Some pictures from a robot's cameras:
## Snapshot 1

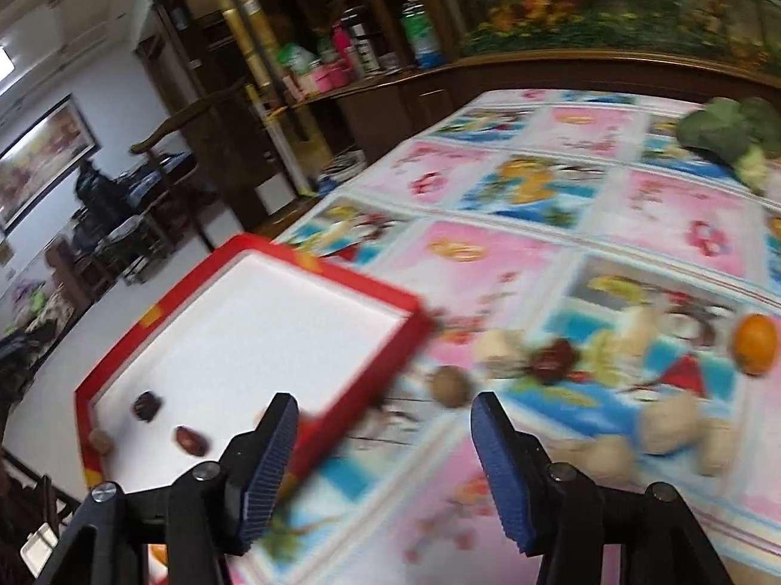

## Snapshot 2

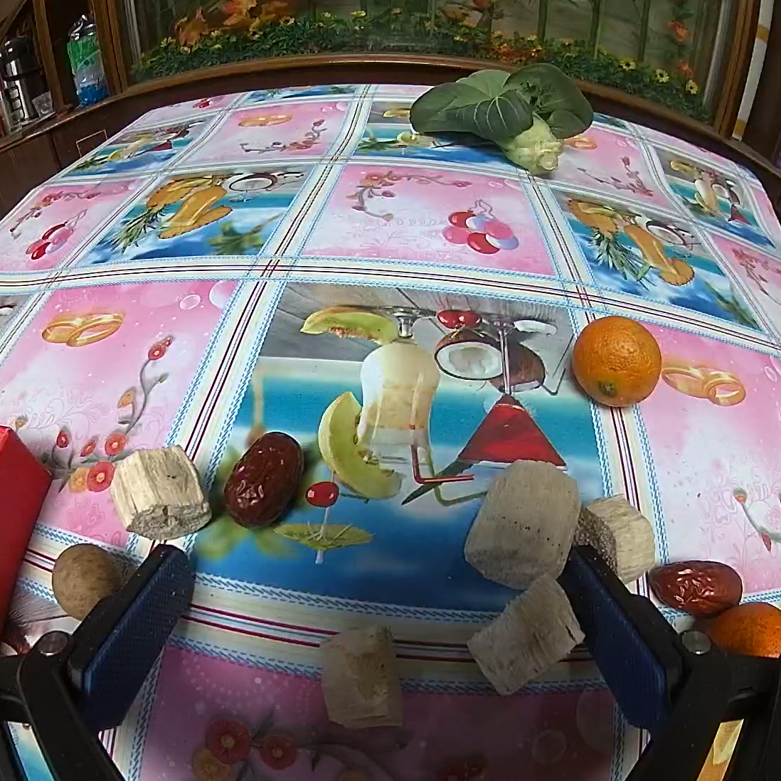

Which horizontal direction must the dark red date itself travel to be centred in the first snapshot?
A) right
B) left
B) left
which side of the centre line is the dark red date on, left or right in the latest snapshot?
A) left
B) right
A) left
